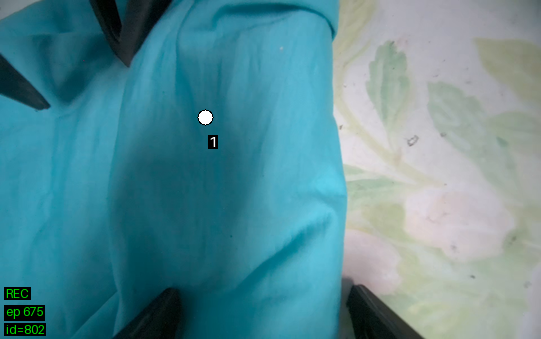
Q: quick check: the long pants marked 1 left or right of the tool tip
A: Left, I think.
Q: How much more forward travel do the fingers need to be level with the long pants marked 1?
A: About 3.7 centimeters.
